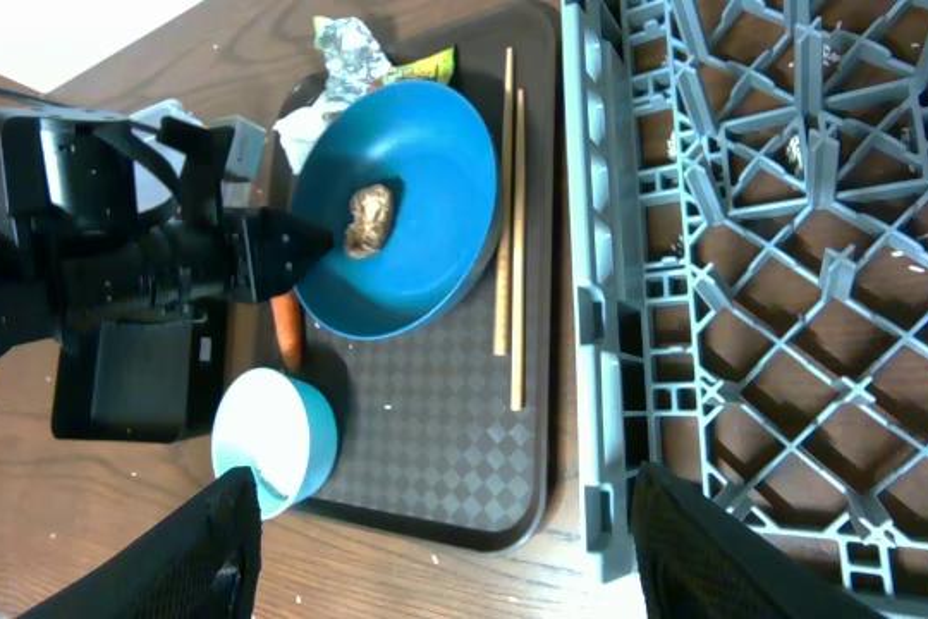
Move the end effector until it points at the bowl at (x=406, y=140) — how far in each direction, sideways and vertical?
4.1 centimeters to the left, 0.5 centimeters up
The carrot sits on which side of the fingers, left or right?
left
camera to the carrot distance pls
50.3 centimeters
How far forward is the bowl at (x=406, y=140), measured from the fingertips along where the gripper points?
41.1 centimeters
